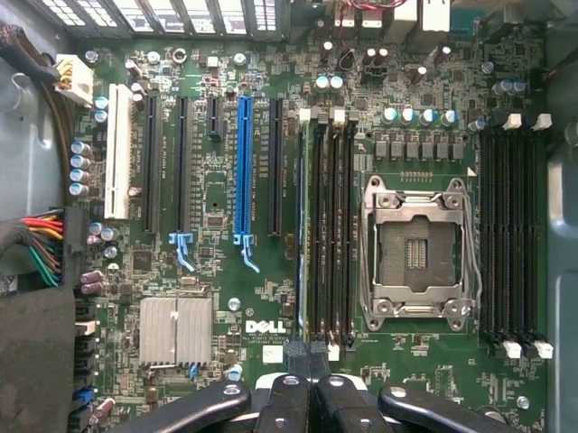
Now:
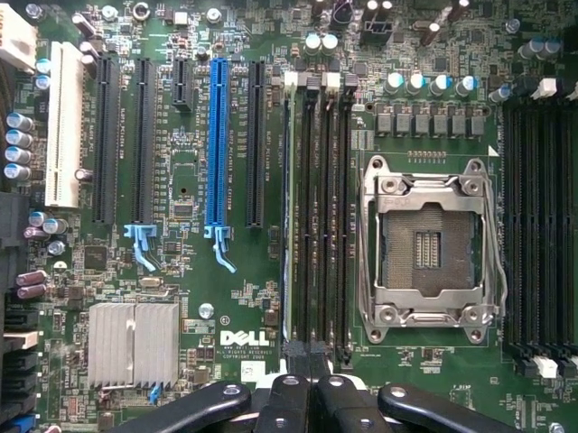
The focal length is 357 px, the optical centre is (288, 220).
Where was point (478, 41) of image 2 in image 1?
[459, 80]
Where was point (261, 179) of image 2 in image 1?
[280, 196]
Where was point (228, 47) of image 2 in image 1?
[251, 85]
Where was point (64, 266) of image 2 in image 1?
[116, 267]
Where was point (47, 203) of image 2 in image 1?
[106, 216]
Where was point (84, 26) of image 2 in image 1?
[134, 70]
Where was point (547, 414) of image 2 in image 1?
[515, 389]
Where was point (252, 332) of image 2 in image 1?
[272, 321]
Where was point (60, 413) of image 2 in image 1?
[114, 388]
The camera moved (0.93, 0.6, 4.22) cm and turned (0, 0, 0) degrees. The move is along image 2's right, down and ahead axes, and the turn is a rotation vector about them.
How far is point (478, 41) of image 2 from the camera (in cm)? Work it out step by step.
Same point in image 1: (459, 80)
Lens distortion: small
With the camera's turn undone = (459, 80) rotated by (0, 0, 0) degrees = (459, 80)
Shift in y = 80 − 41 = 39 px
Pixels from centre = 80 − 220 = -140 px
Depth = (focal length × move down − pixels from centre × move ahead) / shift = (357 × 0.6 − (-140) × 4.22) / 39 = (214.2 − (-590.8)) / 39 = 805 / 39 = 20.6 cm
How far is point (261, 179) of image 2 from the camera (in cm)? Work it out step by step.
Same point in image 1: (280, 196)
Lens distortion: small
With the camera's turn undone = (280, 196) rotated by (0, 0, 0) degrees = (280, 196)
Shift in x = 280 − 261 = 19 px
Pixels from centre = 280 − 288 = -8 px
Depth = (focal length × move right − pixels from centre × move ahead) / shift = (357 × 0.93 − (-8) × 4.22) / 19 = (332.01 − (-33.76)) / 19 = 365.77 / 19 = 19.3 cm
